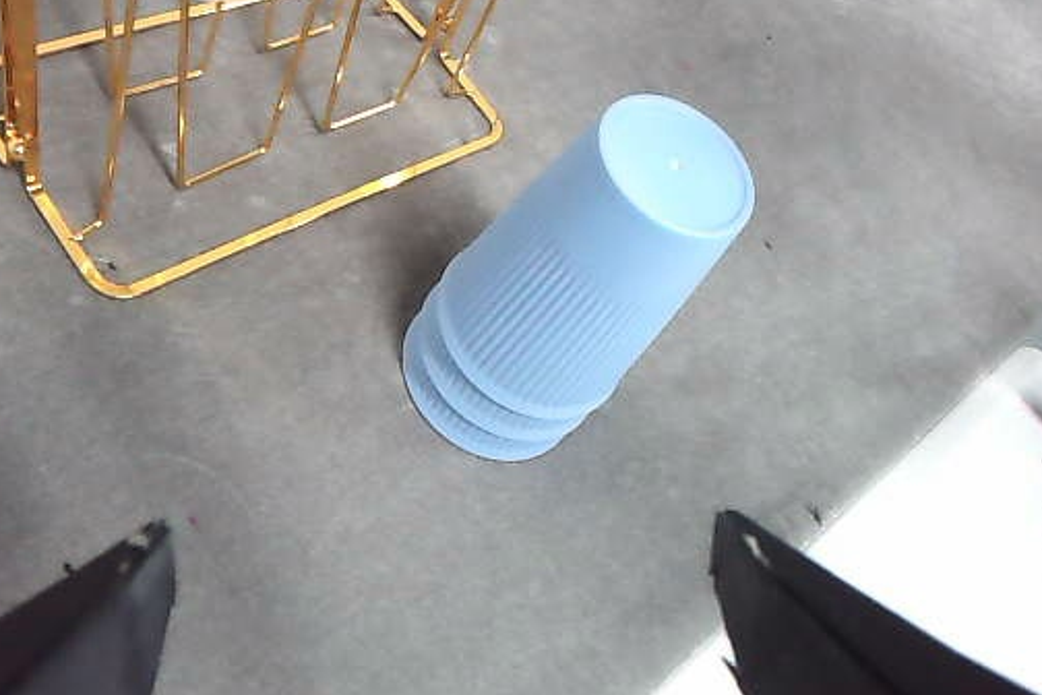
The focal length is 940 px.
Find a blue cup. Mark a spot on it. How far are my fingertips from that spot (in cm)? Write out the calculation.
Where the fingertips would meet: at (453, 545), depth: about 12.3 cm
Blue cup: at (542, 313), depth: about 32.5 cm
Forward = object depth - fingertip depth = 32.5 - 12.3 = 20.2 cm
Right of the fingertips: about 3.3 cm
Down from the fingertips: about -3.2 cm
Total distance = sqrt(forward^2 + right^2 + down^2) = sqrt(20.2^2 + 3.3^2 + (-3.2)^2) = 20.7 cm
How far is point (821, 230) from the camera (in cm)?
54.8
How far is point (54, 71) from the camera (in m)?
0.415
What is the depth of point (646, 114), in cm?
30.1
